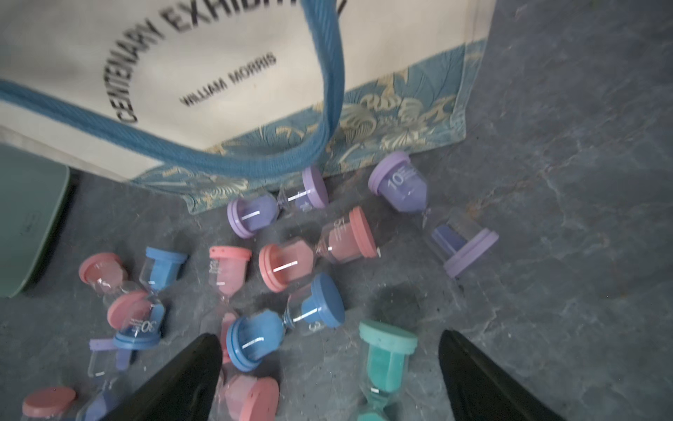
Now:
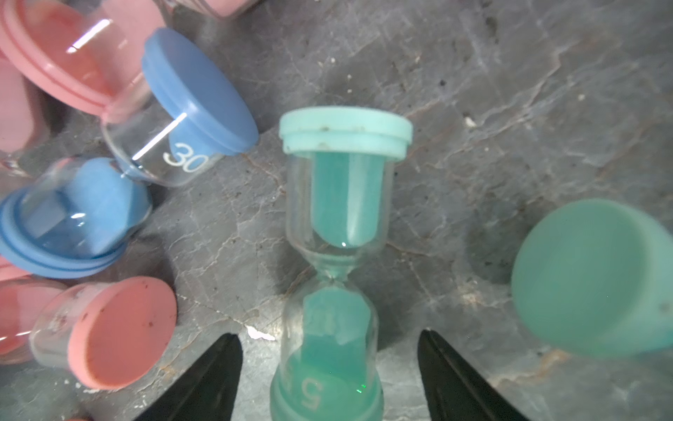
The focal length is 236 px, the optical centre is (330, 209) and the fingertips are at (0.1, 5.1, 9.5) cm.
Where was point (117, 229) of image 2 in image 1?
[270, 349]
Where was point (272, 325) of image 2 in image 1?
out of view
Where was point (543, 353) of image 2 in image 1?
out of view
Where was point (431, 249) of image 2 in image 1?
[433, 405]
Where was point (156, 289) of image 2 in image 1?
[274, 387]
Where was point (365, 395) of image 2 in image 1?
out of view
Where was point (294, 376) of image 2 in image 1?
out of view
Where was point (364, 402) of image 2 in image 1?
out of view
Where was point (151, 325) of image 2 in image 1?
[268, 411]
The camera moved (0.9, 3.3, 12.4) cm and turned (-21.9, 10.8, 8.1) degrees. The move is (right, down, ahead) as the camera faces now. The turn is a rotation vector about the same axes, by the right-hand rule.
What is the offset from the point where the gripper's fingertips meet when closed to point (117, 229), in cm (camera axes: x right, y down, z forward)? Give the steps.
Match in image 1: (270, 349)
Lens distortion: small
With the camera's turn undone = (270, 349) rotated by (21.9, -10.8, -8.1) degrees = (245, 259)
Disparity in x = 245 - 117 = 128 px
Pixels from centre = 245 - 330 = -85 px
Depth = (focal length · move right - pixels from centre · move ahead) / disparity = (236 · 0.9 - (-85) · 12.4) / 128 = (212.4 - (-1054)) / 128 = 1266.4 / 128 = 9.9 cm
Right of the camera = (x - centre x) · depth / focal length = (117 - 330) · 9.9 / 236 = -8.9 cm
Down from the camera = (y - centre y) · depth / focal length = (229 - 209) · 9.9 / 236 = 0.8 cm
Offset = (right, down, depth) - fingertips = (-8.9, 0.8, 9.9) - (0.1, 5.1, 9.5) = (-9.0, -4.3, 0.4) cm
Would closing now pinch that exact spot? no
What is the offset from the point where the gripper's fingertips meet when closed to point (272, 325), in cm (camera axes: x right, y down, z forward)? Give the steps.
Match in image 1: out of view, so can't triangulate
Estimated depth ≈ 11.9 cm
Right of the camera ≈ -2.9 cm
Down from the camera ≈ 5.4 cm
Offset = (right, down, depth) - fingertips = (-2.9, 5.4, 11.9) - (0.1, 5.1, 9.5) = (-3.0, 0.3, 2.4) cm
Would closing now pinch that exact spot? no
